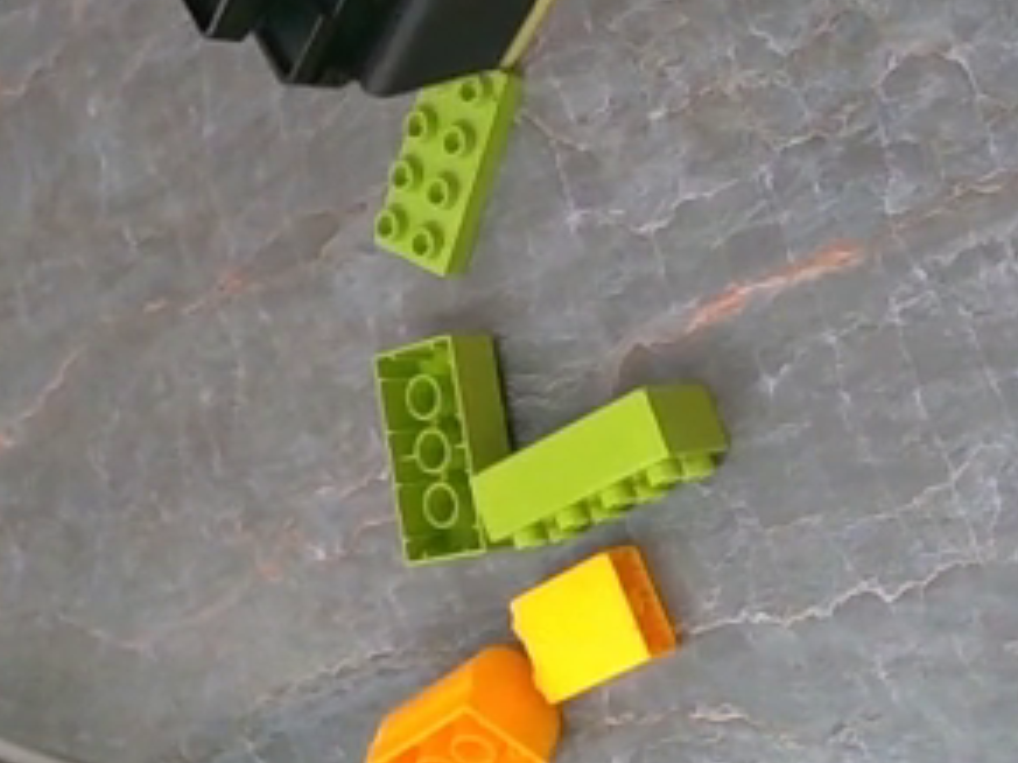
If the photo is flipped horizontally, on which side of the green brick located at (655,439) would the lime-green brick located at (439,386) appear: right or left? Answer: Right.
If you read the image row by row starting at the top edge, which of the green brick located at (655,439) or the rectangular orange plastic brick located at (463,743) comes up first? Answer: The green brick.
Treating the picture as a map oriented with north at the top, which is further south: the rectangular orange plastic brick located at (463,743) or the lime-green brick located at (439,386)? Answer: The rectangular orange plastic brick.
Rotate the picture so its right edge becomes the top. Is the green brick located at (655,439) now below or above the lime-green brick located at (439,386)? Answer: Above.
